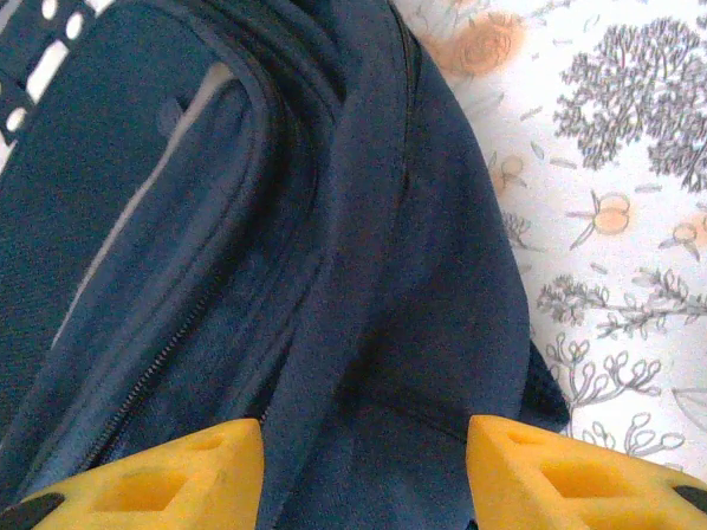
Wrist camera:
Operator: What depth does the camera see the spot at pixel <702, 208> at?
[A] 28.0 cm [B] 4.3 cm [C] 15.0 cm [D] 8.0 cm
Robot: C
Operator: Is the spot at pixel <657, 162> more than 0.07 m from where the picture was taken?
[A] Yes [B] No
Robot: A
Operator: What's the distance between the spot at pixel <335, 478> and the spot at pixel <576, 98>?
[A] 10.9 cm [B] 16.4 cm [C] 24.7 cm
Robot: B
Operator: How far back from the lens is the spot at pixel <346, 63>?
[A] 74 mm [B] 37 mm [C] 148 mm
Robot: C
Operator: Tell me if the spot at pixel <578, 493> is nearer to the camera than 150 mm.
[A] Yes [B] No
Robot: A
